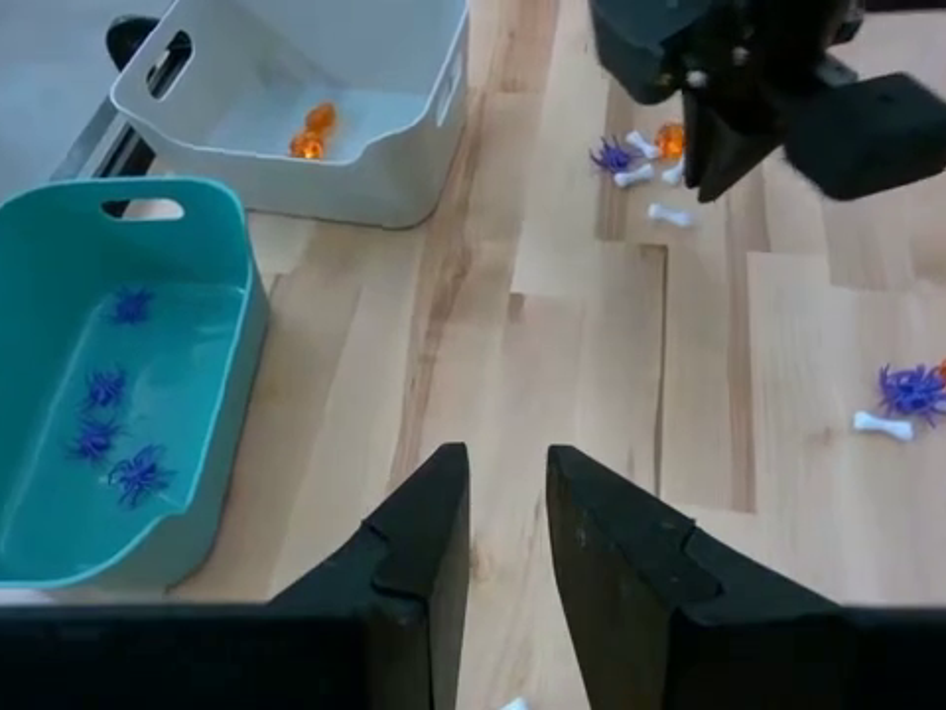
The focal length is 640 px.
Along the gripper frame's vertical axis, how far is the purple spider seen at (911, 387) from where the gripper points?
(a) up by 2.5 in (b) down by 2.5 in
(b)
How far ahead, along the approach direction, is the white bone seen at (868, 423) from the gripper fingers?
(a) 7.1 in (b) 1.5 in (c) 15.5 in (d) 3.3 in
(a)
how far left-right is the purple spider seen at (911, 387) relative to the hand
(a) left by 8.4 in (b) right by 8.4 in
(b)
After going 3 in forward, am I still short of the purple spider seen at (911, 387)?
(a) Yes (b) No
(a)
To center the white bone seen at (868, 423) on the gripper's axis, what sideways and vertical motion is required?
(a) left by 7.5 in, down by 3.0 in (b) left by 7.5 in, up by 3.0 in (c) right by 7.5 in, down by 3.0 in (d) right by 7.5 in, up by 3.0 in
(c)
